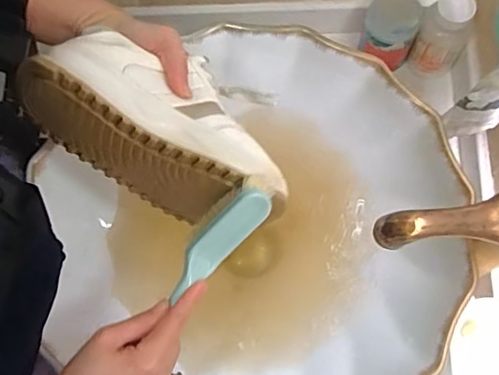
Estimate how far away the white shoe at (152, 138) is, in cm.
46.9
